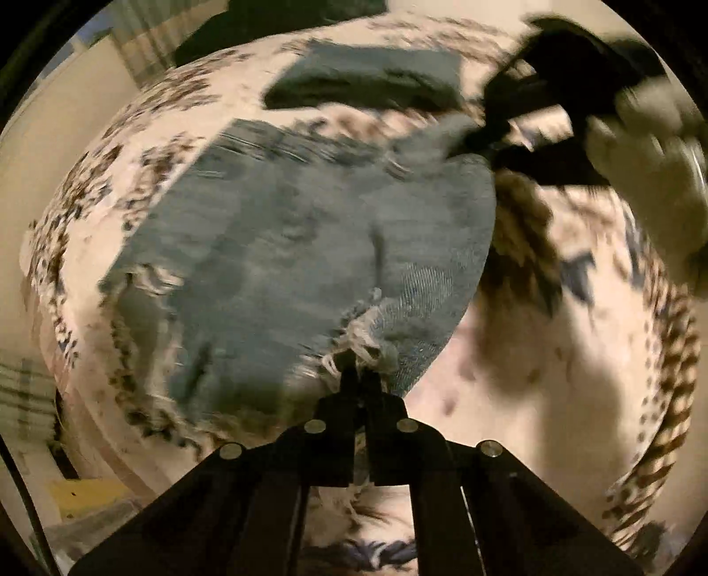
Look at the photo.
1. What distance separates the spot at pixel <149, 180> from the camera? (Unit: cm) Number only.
31.3
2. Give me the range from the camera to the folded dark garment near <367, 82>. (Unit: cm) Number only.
26.0
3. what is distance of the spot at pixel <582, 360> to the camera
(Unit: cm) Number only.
16.8
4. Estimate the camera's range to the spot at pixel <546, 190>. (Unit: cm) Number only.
22.5
